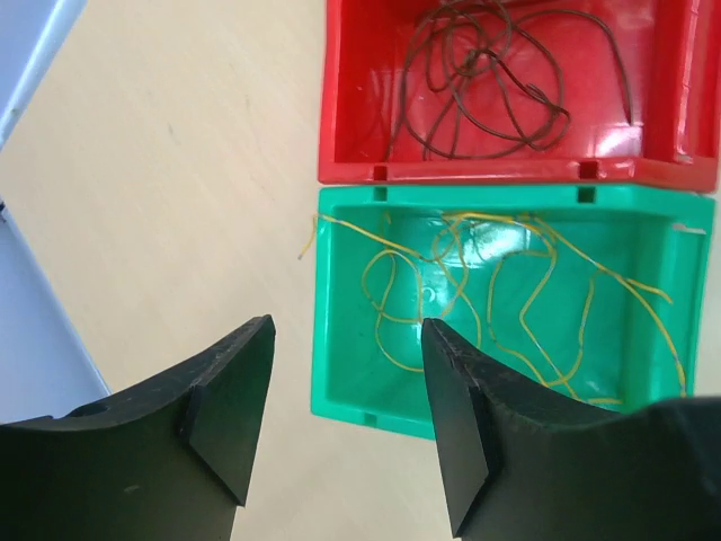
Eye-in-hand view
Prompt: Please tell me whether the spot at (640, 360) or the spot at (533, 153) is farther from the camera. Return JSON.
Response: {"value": "spot at (533, 153)"}

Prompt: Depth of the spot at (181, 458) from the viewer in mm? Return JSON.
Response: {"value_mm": 77}

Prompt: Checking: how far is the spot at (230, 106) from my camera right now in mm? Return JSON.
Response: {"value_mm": 335}

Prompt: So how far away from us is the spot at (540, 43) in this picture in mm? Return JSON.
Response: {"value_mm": 243}

